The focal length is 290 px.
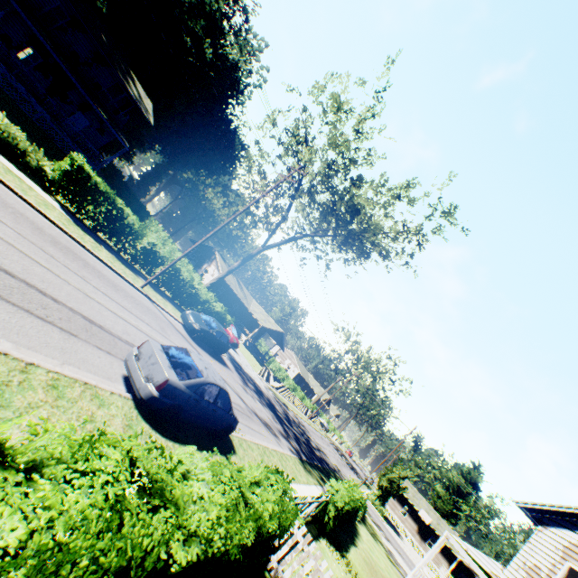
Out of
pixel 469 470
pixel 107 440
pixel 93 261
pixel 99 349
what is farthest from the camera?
pixel 469 470

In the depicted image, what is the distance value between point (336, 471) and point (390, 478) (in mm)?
13045

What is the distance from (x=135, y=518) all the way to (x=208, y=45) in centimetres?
5475

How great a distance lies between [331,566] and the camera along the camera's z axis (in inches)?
423

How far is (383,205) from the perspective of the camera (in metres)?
21.4

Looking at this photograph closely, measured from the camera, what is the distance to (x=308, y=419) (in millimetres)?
51156

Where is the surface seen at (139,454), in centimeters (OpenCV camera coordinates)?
(-157, 174, 304)

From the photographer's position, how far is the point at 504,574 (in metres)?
13.0

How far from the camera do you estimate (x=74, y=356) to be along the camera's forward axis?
21.6 ft

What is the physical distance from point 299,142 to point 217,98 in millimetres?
37848

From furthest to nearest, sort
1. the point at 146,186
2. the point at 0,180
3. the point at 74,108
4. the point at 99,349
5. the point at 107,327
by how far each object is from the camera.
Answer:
the point at 146,186 > the point at 74,108 > the point at 0,180 > the point at 107,327 > the point at 99,349

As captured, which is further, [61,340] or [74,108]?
[74,108]

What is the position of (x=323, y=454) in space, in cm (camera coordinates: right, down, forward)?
(405, 1930, 3366)

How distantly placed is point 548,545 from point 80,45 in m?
45.2

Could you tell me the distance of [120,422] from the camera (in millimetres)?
6082

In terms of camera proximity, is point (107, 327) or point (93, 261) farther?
point (93, 261)

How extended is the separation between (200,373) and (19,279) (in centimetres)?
485

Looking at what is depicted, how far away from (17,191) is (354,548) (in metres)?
22.4

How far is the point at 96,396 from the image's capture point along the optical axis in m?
6.00

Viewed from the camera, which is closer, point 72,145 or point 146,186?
point 72,145

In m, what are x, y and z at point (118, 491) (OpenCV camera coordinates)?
(-1.42, 1.69, 2.41)

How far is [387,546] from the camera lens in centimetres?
2531

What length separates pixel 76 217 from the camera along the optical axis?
15.0 meters
